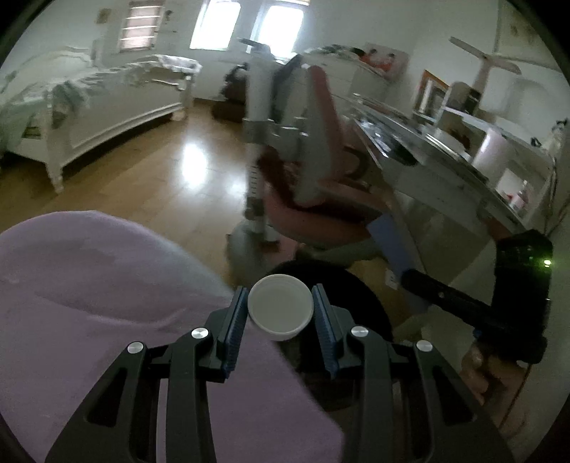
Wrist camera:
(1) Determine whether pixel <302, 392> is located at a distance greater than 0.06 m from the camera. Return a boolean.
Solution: True
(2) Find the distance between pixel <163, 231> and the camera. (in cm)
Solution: 94.9 cm or so.
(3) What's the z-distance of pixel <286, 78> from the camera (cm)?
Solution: Somewhere near 220.3 cm.
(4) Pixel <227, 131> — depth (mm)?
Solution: It's 2090 mm away.
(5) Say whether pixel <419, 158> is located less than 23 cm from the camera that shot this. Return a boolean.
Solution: False
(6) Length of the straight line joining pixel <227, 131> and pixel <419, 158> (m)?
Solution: I'd say 2.192 m.
